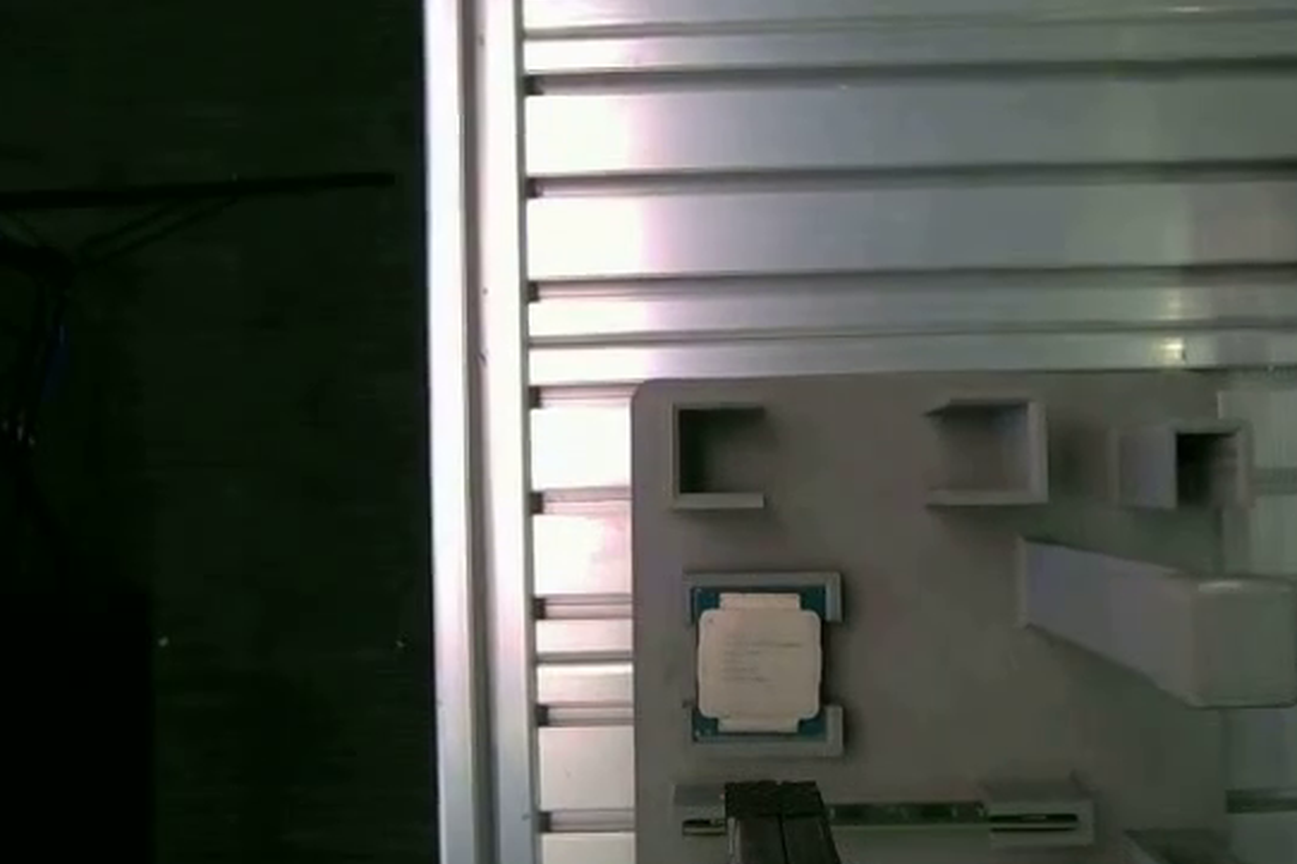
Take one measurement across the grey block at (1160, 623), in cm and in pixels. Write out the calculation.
Real size ≈ 2.8 cm
Edge pixels: (1151, 680), (1170, 569)
Size in pixels = √((1170 - 1151)² + (680 - 569)²) = 113 px
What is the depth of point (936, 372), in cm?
35.7
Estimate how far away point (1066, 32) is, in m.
0.362
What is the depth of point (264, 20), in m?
1.221
